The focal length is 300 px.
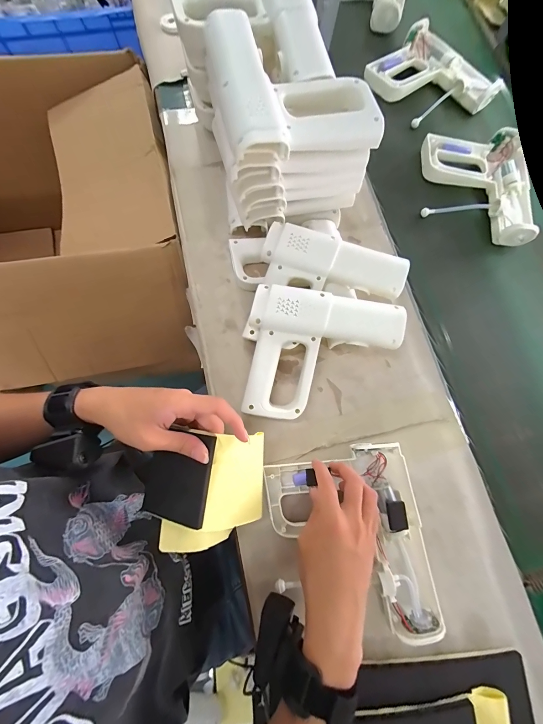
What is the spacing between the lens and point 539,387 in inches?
18.62

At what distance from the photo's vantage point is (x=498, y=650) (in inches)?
13.97

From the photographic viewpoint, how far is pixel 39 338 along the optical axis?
518 millimetres

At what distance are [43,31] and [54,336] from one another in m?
0.74

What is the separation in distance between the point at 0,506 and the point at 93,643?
0.426ft

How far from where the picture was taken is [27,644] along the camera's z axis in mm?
181

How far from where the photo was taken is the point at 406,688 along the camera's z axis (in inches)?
13.08

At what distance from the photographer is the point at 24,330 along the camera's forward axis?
1.657ft

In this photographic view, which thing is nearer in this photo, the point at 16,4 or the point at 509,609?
the point at 509,609

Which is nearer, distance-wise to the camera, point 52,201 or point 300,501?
point 300,501

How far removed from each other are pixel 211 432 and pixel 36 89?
806 millimetres

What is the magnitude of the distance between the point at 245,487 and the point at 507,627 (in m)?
0.37

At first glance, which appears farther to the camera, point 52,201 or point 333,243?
point 52,201

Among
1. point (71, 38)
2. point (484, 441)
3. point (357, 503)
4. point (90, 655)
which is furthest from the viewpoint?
point (71, 38)

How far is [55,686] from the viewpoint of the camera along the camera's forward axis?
190 mm

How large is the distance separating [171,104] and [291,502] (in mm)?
718

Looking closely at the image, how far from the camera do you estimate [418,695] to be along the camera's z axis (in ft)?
1.08

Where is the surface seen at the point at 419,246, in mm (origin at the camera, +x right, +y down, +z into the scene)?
(260, -203, 521)

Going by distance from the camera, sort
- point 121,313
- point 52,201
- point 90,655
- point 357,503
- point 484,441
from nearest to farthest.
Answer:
point 90,655
point 357,503
point 484,441
point 121,313
point 52,201

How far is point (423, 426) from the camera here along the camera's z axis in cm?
42.1

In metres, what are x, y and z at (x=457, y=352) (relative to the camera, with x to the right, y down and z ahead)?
(0.307, -0.016, 0.487)

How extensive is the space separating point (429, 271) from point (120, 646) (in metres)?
0.63

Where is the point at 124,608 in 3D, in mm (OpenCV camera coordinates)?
(-137, 230, 276)
